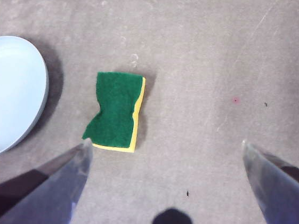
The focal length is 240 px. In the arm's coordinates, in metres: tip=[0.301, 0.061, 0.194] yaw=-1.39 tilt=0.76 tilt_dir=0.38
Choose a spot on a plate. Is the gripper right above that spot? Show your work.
Plate: pixel (14, 90)
Going straight down, the gripper lands at: (194, 173)
Error right in the picture ≈ -0.281 m
Error up in the picture ≈ 0.129 m
Picture right, in the arm's axes = (cos(yaw), sin(yaw)) = (cos(-1.39), sin(-1.39)) = (0.180, -0.984)
Picture up, in the arm's axes = (-sin(yaw), cos(yaw)) = (0.984, 0.180)
Move = error right · picture right + error up · picture up = -0.281 · (0.180, -0.984) + 0.129 · (0.984, 0.180) = (0.076, 0.300) m
Goal = tip + move = (0.301, 0.061) + (0.076, 0.300) = (0.377, 0.361) m
Distance to move = √(0.076² + 0.300²) = 0.309 m
Lined up (within 0.02 m)? 0.309 ≥ 0.02, so no
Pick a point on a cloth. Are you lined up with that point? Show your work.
Cloth: pixel (114, 111)
Going straight down, the gripper lands at: (194, 173)
Error right in the picture ≈ -0.099 m
Error up in the picture ≈ 0.076 m
Picture right, in the arm's axes = (cos(yaw), sin(yaw)) = (cos(-1.39), sin(-1.39)) = (0.180, -0.984)
Picture up, in the arm's axes = (-sin(yaw), cos(yaw)) = (0.984, 0.180)
Move = error right · picture right + error up · picture up = -0.099 · (0.180, -0.984) + 0.076 · (0.984, 0.180) = (0.057, 0.111) m
Goal = tip + move = (0.301, 0.061) + (0.057, 0.111) = (0.358, 0.172) m
Distance to move = √(0.057² + 0.111²) = 0.125 m
Lined up (within 0.02 m)? 0.125 ≥ 0.02, so no
